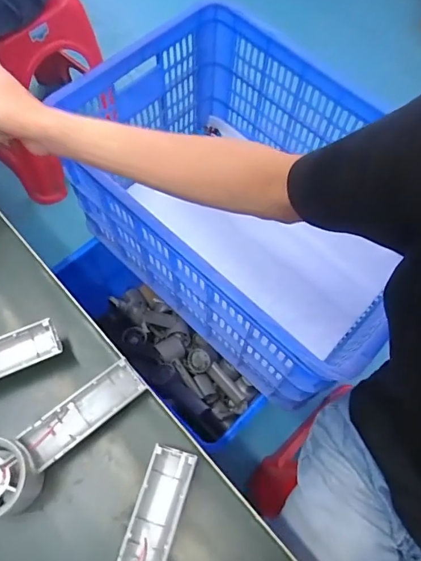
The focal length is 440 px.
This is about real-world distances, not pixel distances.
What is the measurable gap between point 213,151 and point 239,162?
1.08 inches

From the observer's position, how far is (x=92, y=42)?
1.101 meters

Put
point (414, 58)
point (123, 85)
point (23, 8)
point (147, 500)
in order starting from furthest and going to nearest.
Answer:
point (414, 58) > point (23, 8) > point (123, 85) > point (147, 500)

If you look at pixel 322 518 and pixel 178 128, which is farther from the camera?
pixel 178 128

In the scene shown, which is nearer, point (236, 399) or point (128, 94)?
point (128, 94)

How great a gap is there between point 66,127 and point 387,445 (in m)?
0.492

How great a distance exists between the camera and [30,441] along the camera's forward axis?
352 millimetres

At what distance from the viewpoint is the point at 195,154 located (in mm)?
430

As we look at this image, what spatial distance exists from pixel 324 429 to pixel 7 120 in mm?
524

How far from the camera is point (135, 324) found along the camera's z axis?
39.59 inches

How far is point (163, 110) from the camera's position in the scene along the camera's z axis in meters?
0.842

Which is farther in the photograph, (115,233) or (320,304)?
(320,304)

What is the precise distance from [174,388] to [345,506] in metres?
0.425

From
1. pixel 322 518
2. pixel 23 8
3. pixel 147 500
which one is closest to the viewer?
pixel 147 500

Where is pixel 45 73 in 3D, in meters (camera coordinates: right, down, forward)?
(-0.523, -0.656, 1.409)

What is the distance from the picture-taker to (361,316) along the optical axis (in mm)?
834

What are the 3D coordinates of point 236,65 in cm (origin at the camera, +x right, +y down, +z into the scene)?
(4.9, -39.9, 82.2)

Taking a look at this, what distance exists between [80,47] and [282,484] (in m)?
1.107

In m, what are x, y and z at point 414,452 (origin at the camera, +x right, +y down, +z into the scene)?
(0.233, 0.197, 0.493)

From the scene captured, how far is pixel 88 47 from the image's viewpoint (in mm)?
1106

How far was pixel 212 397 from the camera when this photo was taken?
94.0cm

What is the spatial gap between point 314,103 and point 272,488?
0.747 meters

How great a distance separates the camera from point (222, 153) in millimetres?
425
